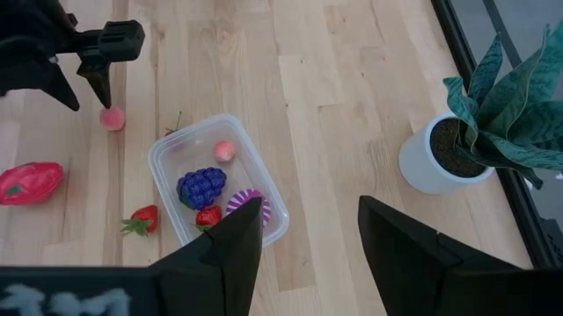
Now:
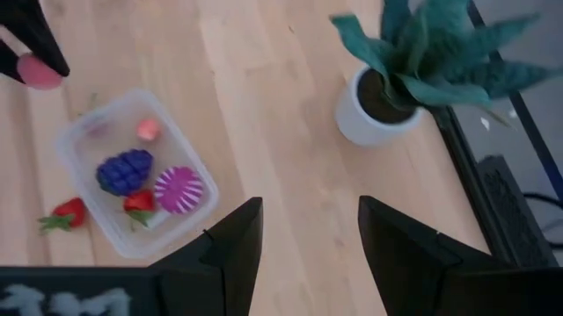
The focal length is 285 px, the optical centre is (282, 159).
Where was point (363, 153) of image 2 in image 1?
[424, 200]
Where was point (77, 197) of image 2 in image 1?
[154, 205]
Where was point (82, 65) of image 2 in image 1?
[173, 85]
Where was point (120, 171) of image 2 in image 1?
[200, 186]
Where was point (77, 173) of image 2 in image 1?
[163, 183]
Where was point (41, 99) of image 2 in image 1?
[135, 111]
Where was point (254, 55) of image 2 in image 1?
[327, 94]
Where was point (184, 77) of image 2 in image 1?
[261, 107]
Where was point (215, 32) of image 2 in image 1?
[292, 69]
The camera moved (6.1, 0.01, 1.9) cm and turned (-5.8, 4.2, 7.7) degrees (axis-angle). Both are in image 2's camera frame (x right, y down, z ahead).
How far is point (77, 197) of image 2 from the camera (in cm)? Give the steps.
In image 1: (154, 205)
Lens distortion: small
With the camera's turn undone = (154, 205) rotated by (5.8, -4.2, -7.7) degrees = (136, 195)
Disparity in x = 136 - 77 = 59 px
Pixels from centre = 136 - 282 = -146 px
Depth = (focal length · move right - pixels from centre · move ahead) / disparity = (285 · 6.1 - (-146) · 1.9) / 59 = (1738.5 - (-277.4)) / 59 = 2015.9 / 59 = 34.2 cm
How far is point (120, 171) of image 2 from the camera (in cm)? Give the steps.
In image 1: (200, 186)
Lens distortion: small
With the camera's turn undone = (200, 186) rotated by (5.8, -4.2, -7.7) degrees = (180, 170)
Disparity in x = 180 - 120 = 60 px
Pixels from centre = 180 - 282 = -102 px
Depth = (focal length · move right - pixels from centre · move ahead) / disparity = (285 · 6.1 - (-102) · 1.9) / 60 = (1738.5 - (-193.8)) / 60 = 1932.3 / 60 = 32.2 cm
